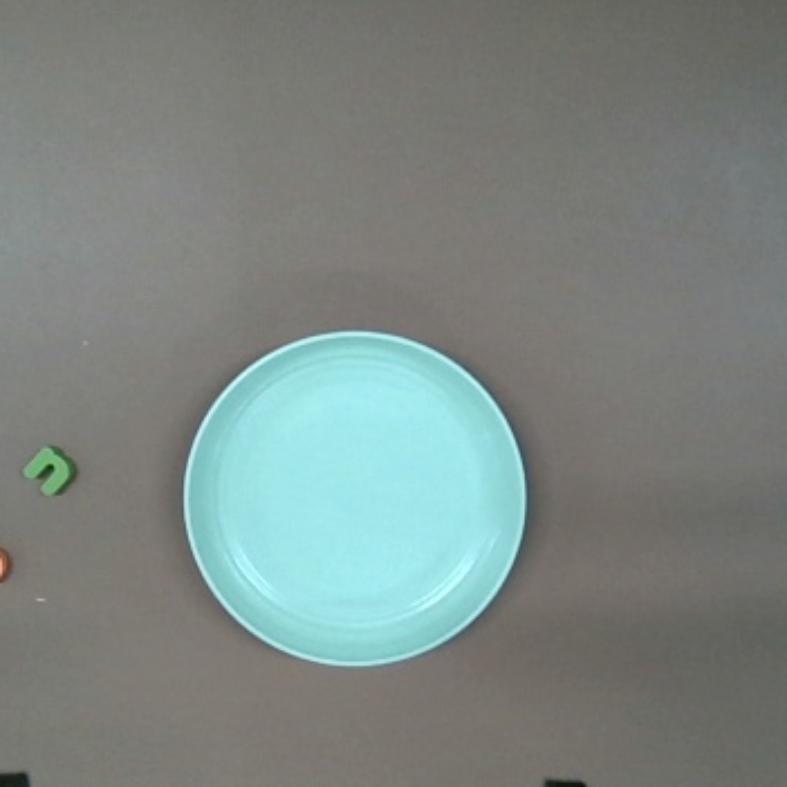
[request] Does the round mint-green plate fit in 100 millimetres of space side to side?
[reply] no
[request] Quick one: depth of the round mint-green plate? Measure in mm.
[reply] 521
